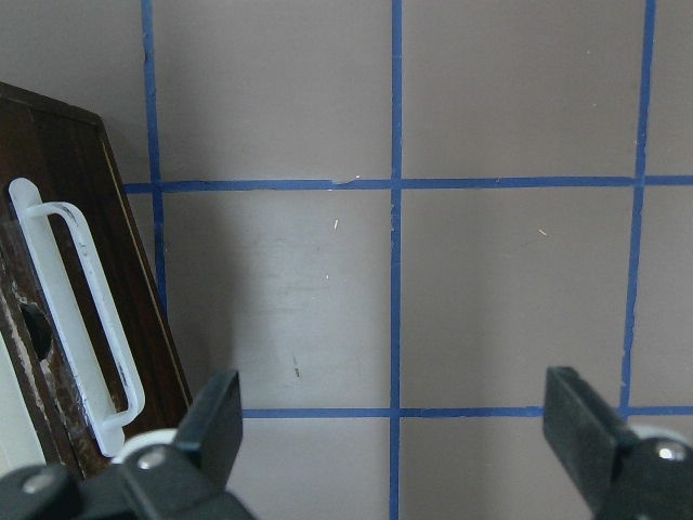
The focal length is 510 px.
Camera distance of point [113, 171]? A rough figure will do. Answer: Close to 0.48m.
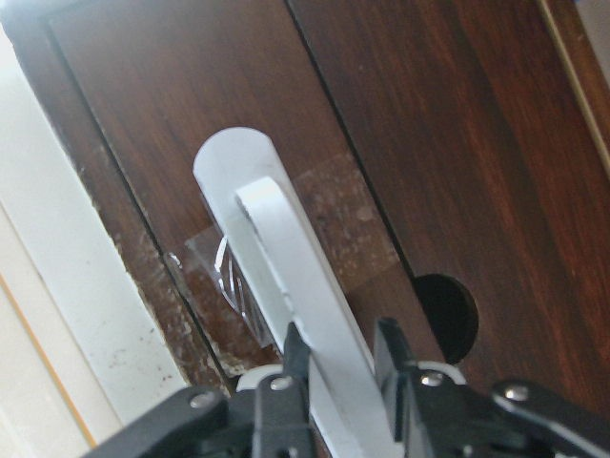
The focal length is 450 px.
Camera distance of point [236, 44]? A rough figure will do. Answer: Close to 0.16m.
